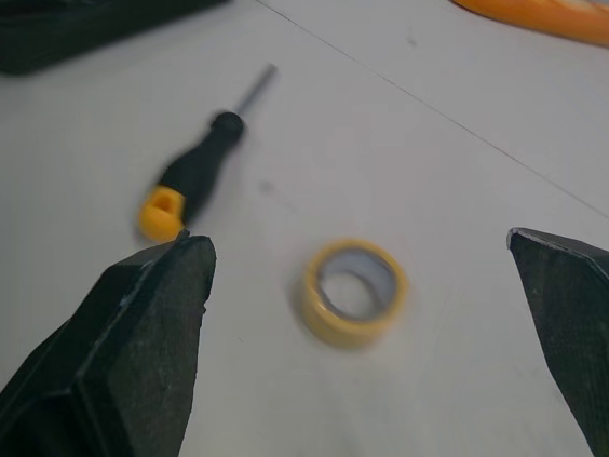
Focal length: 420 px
The tape roll is approximately 0.048 meters in width.
The estimated distance from the screwdriver @ (183,188) to the tape roll @ (361,258) is 0.087 meters.
The tape roll has a depth from the camera of 0.189 meters.
The screwdriver is at a depth of 0.194 meters.
